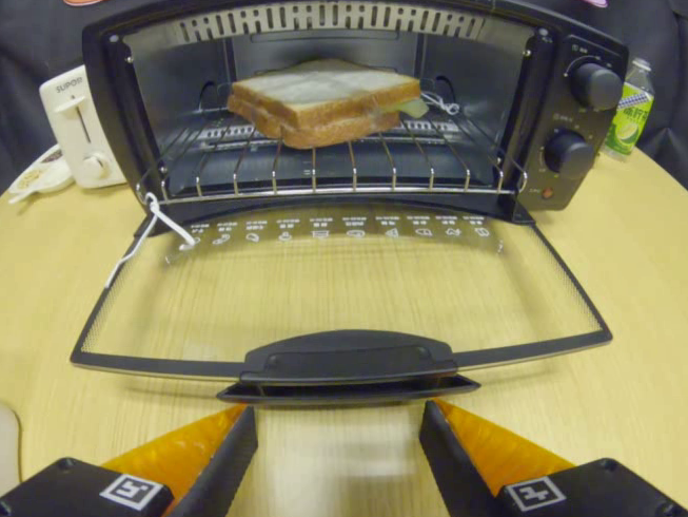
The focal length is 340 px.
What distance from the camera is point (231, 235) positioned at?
0.240 metres

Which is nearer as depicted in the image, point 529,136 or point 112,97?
point 112,97

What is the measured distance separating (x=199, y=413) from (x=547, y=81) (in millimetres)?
285

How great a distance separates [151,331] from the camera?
0.584 ft

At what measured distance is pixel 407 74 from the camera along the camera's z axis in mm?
339

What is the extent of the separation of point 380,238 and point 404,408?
0.131 metres

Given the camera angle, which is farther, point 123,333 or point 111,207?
point 111,207

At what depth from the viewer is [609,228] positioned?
268 millimetres

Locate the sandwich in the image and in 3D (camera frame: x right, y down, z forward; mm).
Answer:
(325,102), at (-11, -104, 181)

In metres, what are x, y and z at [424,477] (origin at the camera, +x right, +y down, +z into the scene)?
(0.037, 0.112, 0.123)

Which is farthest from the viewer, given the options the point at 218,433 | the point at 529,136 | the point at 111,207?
the point at 111,207

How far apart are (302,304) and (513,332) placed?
4.95 inches

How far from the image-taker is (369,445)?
0.447 feet

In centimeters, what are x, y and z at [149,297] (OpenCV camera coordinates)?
(-12.6, 2.6, 19.7)

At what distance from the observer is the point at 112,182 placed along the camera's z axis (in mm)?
296

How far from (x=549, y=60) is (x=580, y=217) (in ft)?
0.622

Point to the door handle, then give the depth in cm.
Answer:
(348, 364), 11.8 cm

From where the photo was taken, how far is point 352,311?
7.59 inches

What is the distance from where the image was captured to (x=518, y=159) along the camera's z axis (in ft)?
0.674
